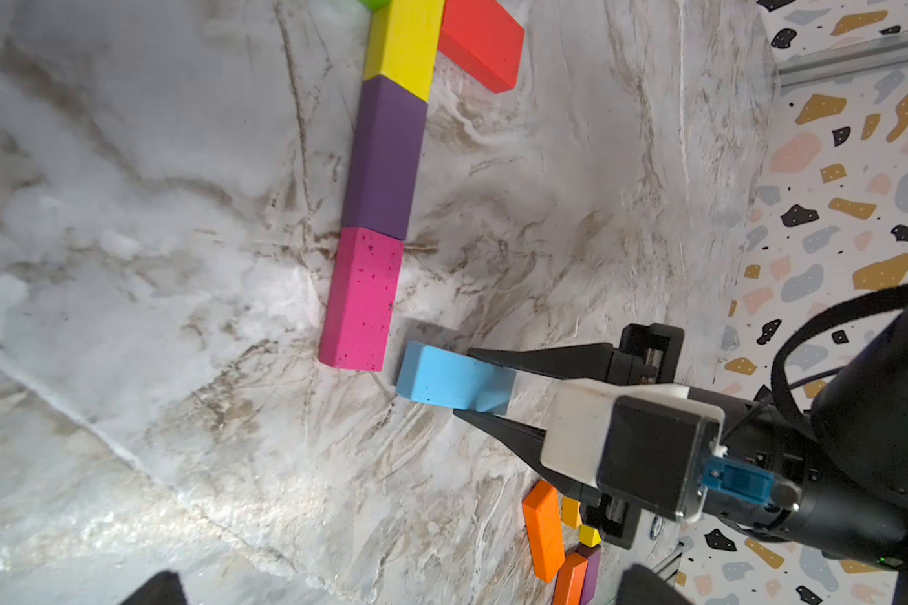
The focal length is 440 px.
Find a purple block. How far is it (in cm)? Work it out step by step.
Location: (390, 130)
Edges: (351, 152), (419, 162)
Size in pixels = √((419 − 351)² + (162 − 152)²) = 69 px
Physical size ≈ 3.2 cm
Depth = focal length × physical size ÷ size in pixels = 440 × 3.2 ÷ 69 = 20.4 cm
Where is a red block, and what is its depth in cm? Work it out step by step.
Location: (480, 33)
Edges: (448, 58), (501, 6)
Size in pixels = √((501 − 448)² + (58 − 6)²) = 74 px
Physical size ≈ 3.8 cm
Depth = focal length × physical size ÷ size in pixels = 440 × 3.8 ÷ 74 = 22.6 cm
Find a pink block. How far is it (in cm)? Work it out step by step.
Location: (368, 254)
Edges: (329, 294), (392, 305)
Size in pixels = √((392 − 329)² + (305 − 294)²) = 64 px
Physical size ≈ 3.1 cm
Depth = focal length × physical size ÷ size in pixels = 440 × 3.1 ÷ 64 = 21.3 cm
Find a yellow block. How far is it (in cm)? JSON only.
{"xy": [403, 44], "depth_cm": 19.1}
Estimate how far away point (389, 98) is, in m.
0.191
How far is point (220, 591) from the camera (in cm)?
19.2
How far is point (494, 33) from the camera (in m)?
0.225
